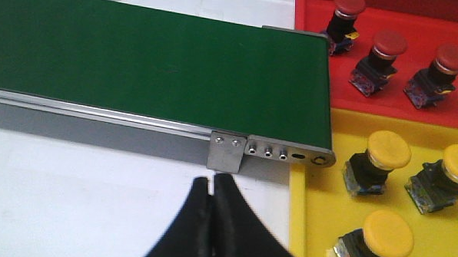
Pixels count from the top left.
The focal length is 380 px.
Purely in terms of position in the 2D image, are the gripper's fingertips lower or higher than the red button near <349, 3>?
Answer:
In the 2D image, the gripper's fingertips appear lower than the red button near <349, 3>.
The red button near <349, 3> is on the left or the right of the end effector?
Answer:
For the red button near <349, 3>, it's right.
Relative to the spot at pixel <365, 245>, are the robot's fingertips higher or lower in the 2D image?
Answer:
In the 2D image, the robot's fingertips appear higher than the spot at pixel <365, 245>.
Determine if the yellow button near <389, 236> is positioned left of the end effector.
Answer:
no
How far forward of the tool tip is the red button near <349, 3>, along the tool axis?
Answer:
Close to 0.376m.
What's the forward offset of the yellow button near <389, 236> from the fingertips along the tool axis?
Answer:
0.136m ahead.
